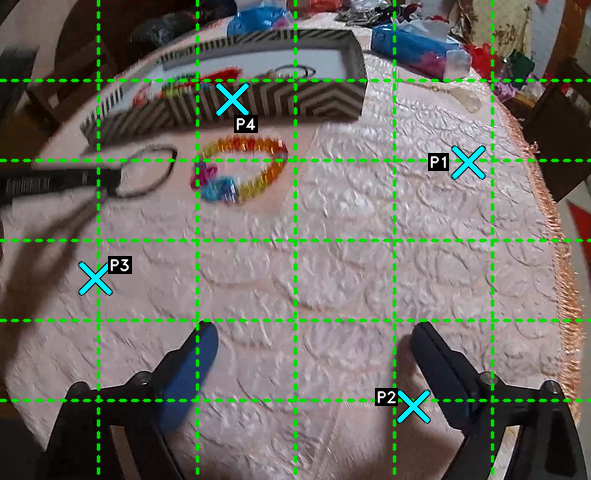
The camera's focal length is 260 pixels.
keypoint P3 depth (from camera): 14 centimeters
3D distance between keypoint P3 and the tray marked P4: 18 centimeters
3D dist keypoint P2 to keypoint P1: 18 centimeters
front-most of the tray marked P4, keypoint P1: Keypoint P1
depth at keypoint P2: 9 centimeters
